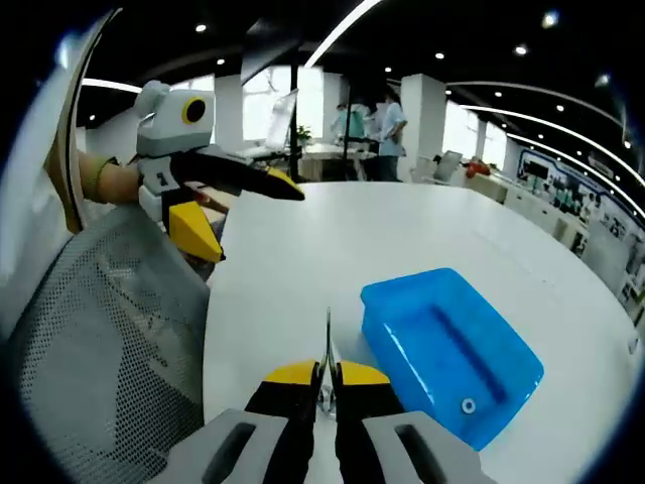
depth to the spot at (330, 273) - 11 inches
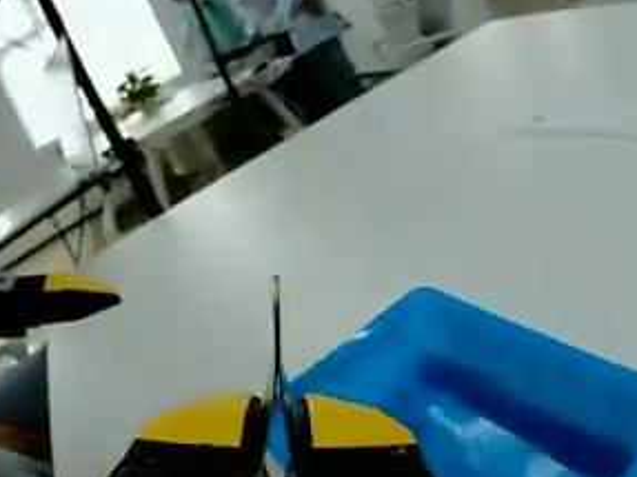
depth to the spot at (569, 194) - 14 inches
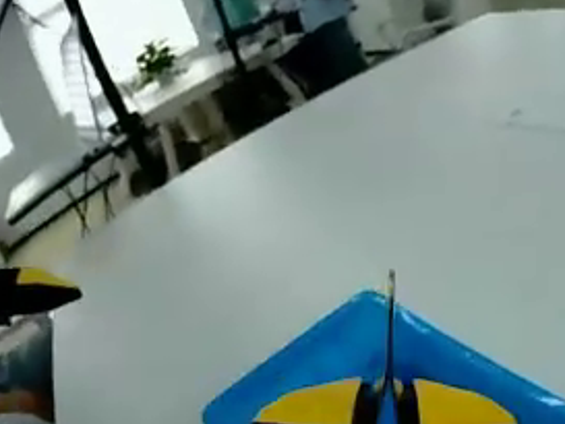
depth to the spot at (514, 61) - 24 inches
